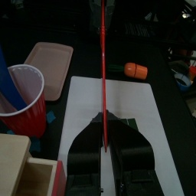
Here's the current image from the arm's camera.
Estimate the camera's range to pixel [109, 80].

Pixel [109, 80] sits 35.9 centimeters from the camera.

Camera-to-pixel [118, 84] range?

From where the picture was taken, pixel [118, 84] is about 35.3 centimeters away.

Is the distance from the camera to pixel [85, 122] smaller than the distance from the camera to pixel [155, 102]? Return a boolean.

true

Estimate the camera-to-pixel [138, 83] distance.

Measured from the camera, pixel [138, 83] is 36.5 centimeters away.

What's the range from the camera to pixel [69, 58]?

Looking through the camera, pixel [69, 58] is about 38.2 centimeters away.

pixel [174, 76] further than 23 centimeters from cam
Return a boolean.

true

